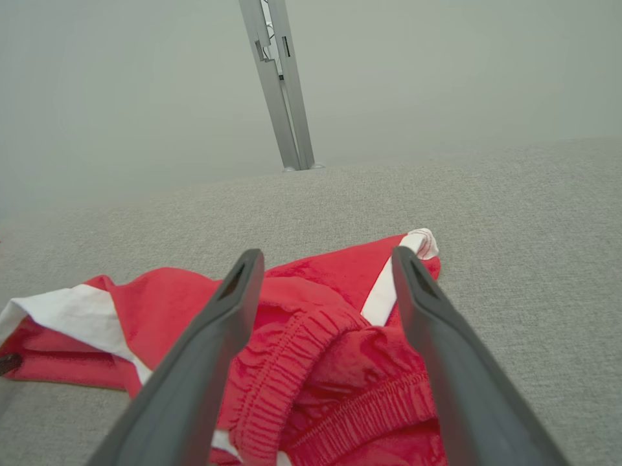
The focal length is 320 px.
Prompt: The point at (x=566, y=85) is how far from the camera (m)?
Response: 0.573 metres.

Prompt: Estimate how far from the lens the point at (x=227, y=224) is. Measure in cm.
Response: 34.6 centimetres.

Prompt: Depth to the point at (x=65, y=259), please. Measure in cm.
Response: 35.2 centimetres.

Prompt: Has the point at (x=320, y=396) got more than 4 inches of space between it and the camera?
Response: Yes.

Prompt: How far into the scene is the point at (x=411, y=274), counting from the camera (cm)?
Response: 9.4 centimetres.

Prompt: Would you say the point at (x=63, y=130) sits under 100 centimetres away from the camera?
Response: Yes.

